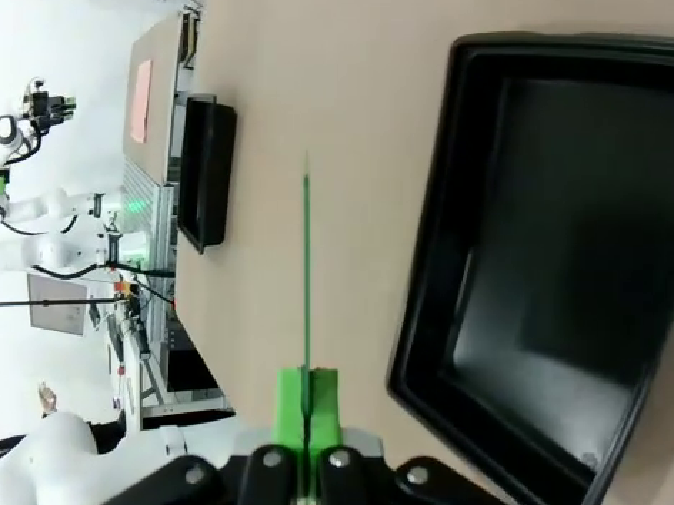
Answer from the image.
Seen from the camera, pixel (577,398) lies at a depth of 20.2 cm.
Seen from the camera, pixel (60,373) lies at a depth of 287.8 cm.
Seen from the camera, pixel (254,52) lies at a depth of 52.5 cm.
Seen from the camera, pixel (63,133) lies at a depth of 275.9 cm.
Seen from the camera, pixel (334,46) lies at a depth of 38.3 cm.
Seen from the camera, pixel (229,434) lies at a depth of 78.8 cm.
